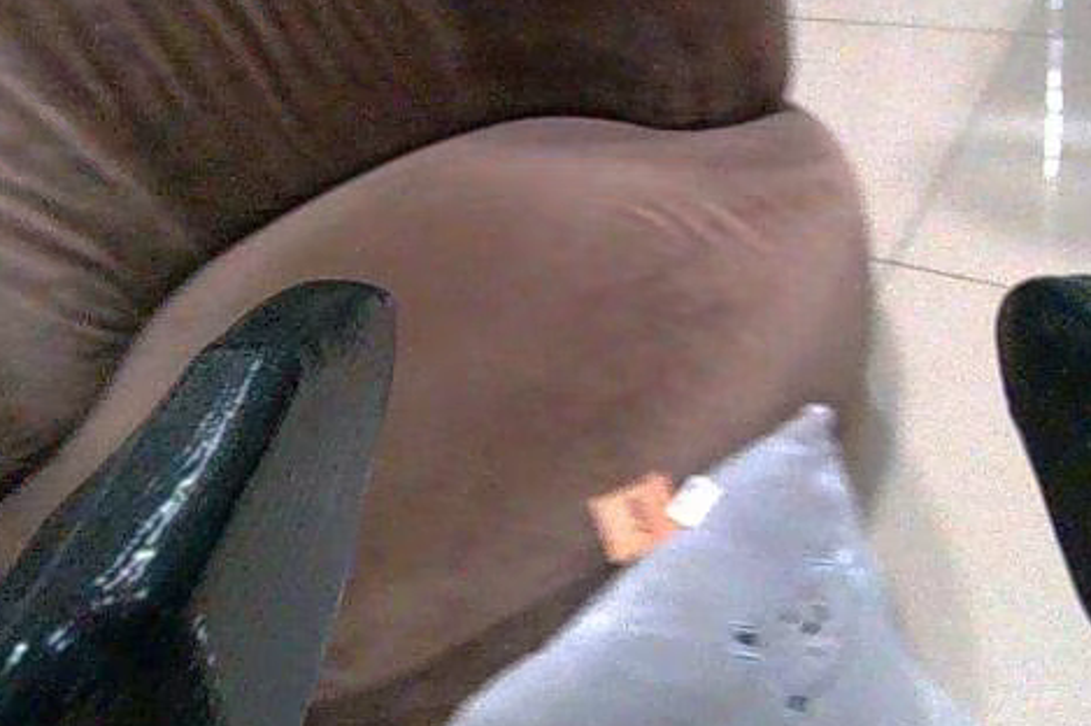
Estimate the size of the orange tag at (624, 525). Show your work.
True size: about 4.4 cm
Opposite edges: (600, 536), (666, 507)
Size in pixels = sqrt((666 - 600)^2 + (536 - 507)^2) = 72 px
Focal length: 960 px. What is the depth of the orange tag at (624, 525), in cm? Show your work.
Distance from the camera = focal length * true size / size in pixels = 960 * 4.4 / 72 = 58.7 cm
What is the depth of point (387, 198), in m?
0.88
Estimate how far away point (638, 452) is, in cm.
60.5
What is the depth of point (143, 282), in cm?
86.7
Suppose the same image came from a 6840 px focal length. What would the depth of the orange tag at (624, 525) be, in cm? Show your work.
Distance from the camera = focal length * true size / size in pixels = 6840 * 4.4 / 72 = 418.0 cm
